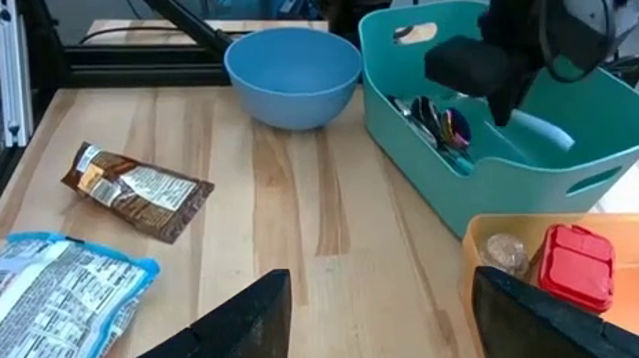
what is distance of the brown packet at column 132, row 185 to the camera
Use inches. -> Roughly 16.4 in.
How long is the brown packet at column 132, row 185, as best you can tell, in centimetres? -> 12.7 cm end to end.
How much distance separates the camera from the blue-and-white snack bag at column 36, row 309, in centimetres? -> Looks like 27.9 cm.
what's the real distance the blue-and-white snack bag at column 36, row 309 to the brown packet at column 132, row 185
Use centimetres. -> It's about 16.3 cm.
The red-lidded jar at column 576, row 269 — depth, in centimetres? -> It's roughly 29.9 cm from the lens.
